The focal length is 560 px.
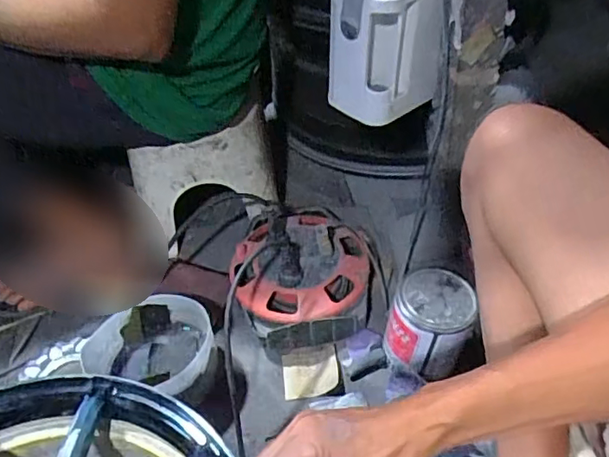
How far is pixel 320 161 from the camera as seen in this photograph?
105.4 centimetres

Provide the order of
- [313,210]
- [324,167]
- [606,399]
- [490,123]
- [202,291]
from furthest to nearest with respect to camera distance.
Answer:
[324,167], [313,210], [202,291], [490,123], [606,399]

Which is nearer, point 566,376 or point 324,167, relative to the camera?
point 566,376

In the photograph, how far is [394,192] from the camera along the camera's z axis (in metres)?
1.003

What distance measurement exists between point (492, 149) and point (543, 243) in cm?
9.5

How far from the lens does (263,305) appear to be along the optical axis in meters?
0.754

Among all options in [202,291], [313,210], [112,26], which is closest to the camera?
[112,26]

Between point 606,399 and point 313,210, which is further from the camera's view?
point 313,210

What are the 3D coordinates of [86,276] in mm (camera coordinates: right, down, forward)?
(-439, 96, 1121)

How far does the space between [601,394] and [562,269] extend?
0.377 feet

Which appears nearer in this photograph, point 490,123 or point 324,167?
point 490,123

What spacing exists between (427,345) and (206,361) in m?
0.278

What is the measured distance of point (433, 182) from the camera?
0.762 m

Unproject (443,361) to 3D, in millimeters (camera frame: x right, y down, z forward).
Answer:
(182, 174, 724)

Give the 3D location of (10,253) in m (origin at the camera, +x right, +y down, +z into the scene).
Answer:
(-0.539, 0.045, 1.027)

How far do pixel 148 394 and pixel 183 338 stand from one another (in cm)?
22.9

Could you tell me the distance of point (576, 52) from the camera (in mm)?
1128

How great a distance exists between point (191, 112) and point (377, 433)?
487 millimetres

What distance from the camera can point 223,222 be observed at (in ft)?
3.071

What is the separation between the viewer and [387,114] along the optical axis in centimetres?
66.8

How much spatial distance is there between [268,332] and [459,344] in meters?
0.250

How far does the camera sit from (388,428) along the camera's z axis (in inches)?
14.94

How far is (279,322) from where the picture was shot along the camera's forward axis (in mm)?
744
